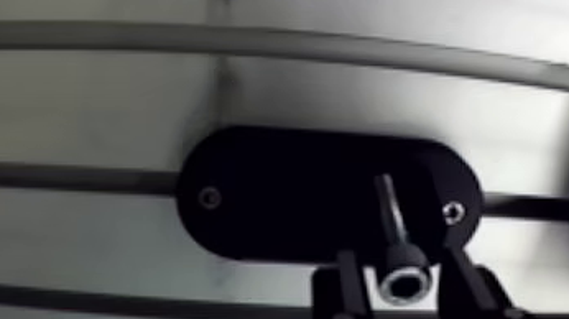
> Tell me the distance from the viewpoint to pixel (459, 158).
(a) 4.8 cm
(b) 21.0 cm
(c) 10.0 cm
b
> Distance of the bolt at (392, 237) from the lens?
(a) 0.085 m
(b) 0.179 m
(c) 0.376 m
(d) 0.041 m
b
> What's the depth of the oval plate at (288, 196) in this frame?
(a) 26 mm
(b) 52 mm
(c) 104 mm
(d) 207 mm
d
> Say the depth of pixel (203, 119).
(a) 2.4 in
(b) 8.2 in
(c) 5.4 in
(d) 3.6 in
b
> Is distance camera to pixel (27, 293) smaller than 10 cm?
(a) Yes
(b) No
b
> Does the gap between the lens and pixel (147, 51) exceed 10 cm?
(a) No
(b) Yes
b
